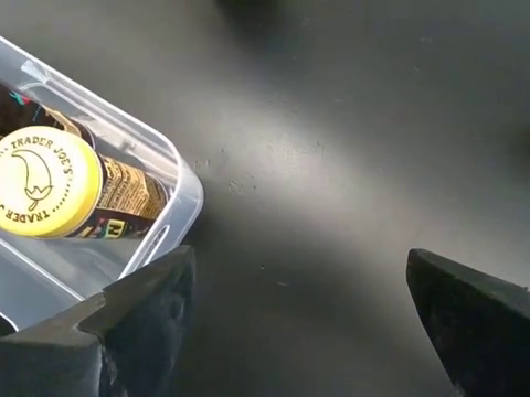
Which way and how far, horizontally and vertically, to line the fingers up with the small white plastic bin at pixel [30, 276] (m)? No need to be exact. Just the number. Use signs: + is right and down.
-0.18, +0.08
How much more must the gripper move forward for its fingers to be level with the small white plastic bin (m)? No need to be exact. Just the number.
0.12
